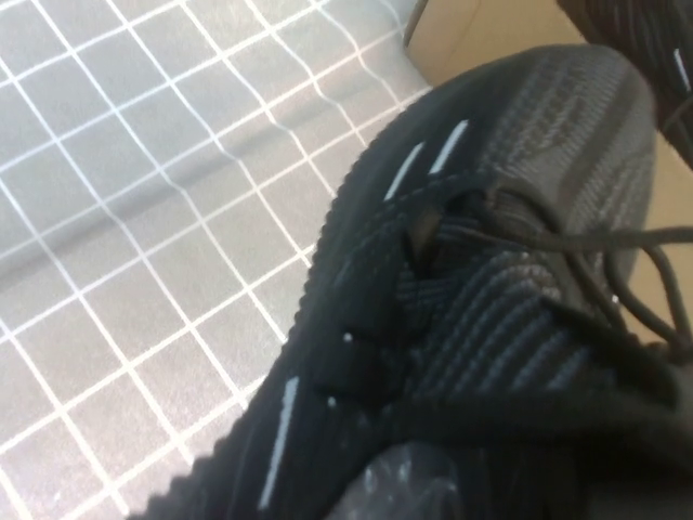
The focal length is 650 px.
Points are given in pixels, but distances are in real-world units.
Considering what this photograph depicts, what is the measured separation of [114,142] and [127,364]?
0.443 ft

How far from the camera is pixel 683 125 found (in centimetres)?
42.4

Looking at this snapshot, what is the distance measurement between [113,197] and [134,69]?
88 mm

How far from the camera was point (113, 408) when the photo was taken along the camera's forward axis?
1.141 ft

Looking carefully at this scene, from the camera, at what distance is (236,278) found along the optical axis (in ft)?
1.254

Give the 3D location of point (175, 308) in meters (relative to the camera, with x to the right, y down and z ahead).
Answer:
(-0.092, 0.023, 0.370)

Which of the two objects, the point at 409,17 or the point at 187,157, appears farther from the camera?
the point at 409,17

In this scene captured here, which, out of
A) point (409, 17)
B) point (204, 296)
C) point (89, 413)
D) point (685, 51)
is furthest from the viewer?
point (409, 17)

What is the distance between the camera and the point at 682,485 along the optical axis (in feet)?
0.233

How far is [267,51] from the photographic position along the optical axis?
434mm

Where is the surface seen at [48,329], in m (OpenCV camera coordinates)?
(-0.156, 0.034, 0.354)

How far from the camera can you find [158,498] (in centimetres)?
33.7

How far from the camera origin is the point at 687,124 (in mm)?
422

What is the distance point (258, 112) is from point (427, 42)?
0.118 meters

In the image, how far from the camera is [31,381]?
344mm

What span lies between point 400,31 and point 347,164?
0.364ft

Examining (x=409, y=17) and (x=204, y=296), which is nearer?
(x=204, y=296)

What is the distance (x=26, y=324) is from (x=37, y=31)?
0.186m

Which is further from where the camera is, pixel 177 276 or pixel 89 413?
pixel 177 276

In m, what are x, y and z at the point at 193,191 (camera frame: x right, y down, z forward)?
(-0.087, -0.046, 0.393)

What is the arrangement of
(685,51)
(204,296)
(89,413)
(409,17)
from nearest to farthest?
(89,413) < (204,296) < (685,51) < (409,17)

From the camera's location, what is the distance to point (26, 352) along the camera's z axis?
0.348 metres

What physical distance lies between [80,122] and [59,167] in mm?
32
